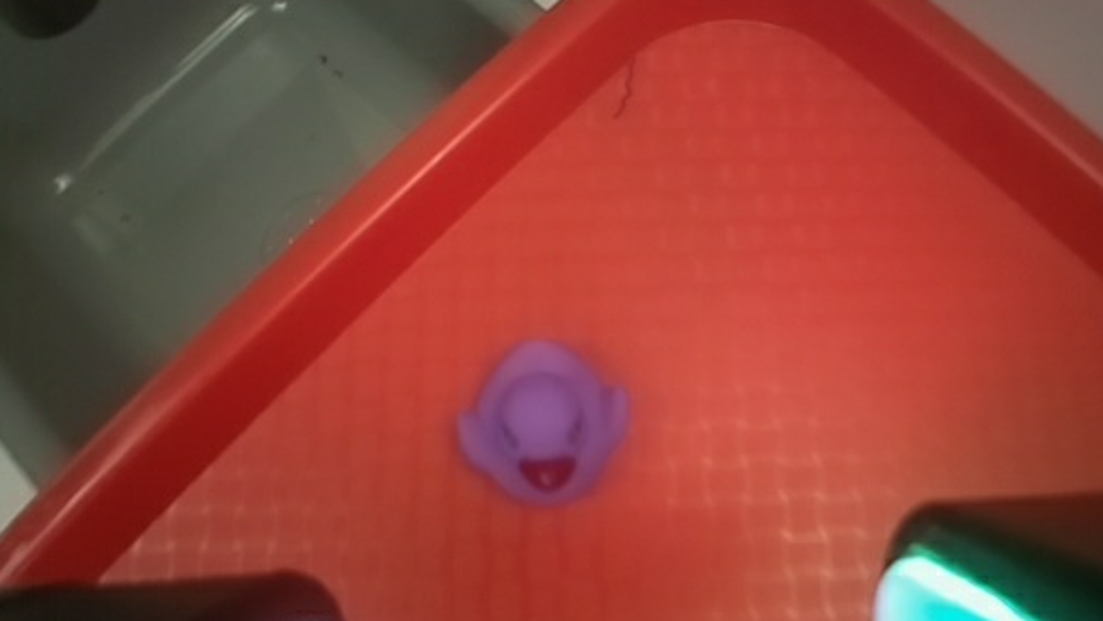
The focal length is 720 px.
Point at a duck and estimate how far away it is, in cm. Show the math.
Position in the image: (543, 427)
Opposite edges: (498, 487), (590, 367)
Apparent size = sqrt((590 - 498)^2 + (487 - 367)^2) = 151 px
Real size ≈ 3.2 cm
Depth = focal length * real size / apparent size = 720 * 3.2 / 151 = 15.3 cm
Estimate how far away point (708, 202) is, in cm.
17.3
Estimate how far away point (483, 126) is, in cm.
16.5
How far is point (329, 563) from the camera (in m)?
0.154
